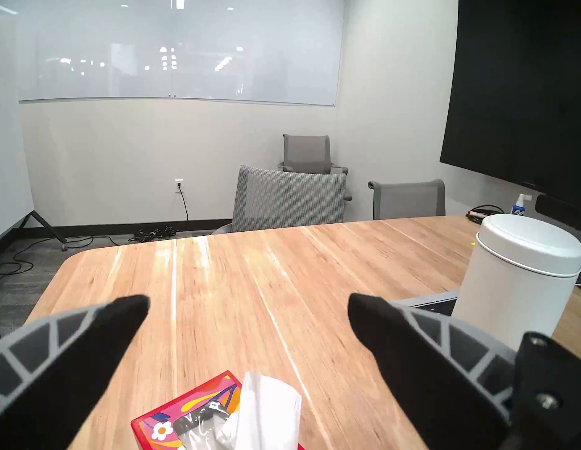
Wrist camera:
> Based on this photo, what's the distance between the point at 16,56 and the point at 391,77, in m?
2.763 metres
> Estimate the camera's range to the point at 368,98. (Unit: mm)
2379 millimetres
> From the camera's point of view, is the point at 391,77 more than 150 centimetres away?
yes
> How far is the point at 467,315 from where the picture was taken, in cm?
48.8 centimetres
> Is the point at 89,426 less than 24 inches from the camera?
yes
